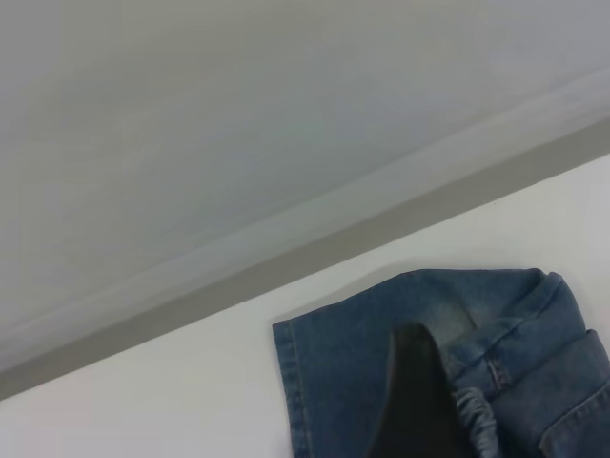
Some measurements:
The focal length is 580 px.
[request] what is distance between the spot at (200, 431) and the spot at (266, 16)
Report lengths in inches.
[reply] About 14.3 inches
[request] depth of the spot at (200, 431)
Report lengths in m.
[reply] About 0.524 metres
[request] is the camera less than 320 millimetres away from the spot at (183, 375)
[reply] No
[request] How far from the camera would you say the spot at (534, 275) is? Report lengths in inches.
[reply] About 20.8 inches
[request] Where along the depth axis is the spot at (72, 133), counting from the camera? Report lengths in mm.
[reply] About 360 millimetres
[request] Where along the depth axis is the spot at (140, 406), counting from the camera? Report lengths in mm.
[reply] About 539 millimetres
